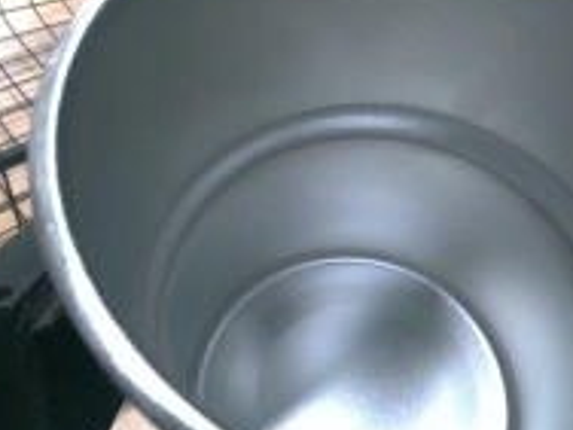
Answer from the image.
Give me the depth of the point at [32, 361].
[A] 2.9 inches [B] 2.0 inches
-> A
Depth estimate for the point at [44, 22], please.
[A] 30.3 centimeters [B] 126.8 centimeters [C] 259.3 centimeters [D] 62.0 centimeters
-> A
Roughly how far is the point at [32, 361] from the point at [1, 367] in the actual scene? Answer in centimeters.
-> 0.3 centimeters
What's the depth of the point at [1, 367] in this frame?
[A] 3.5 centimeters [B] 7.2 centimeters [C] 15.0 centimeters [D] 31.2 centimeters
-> B
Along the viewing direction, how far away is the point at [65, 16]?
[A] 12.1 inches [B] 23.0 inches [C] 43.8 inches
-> A
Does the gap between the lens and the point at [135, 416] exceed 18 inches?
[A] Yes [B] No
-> B
